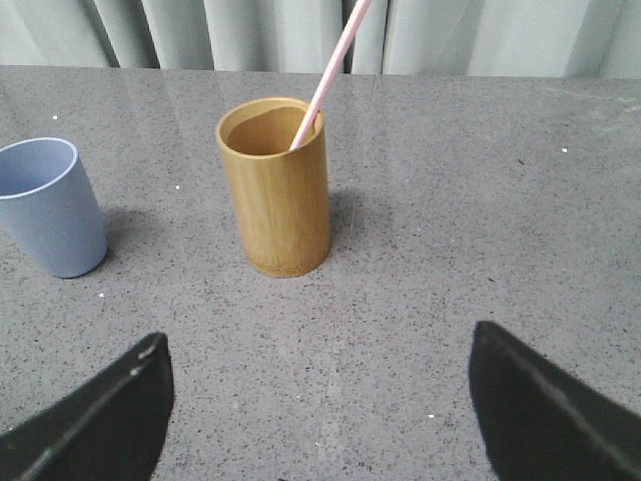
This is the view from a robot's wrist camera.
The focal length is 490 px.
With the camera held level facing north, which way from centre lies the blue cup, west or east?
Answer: West.
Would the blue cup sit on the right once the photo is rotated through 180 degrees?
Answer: Yes.
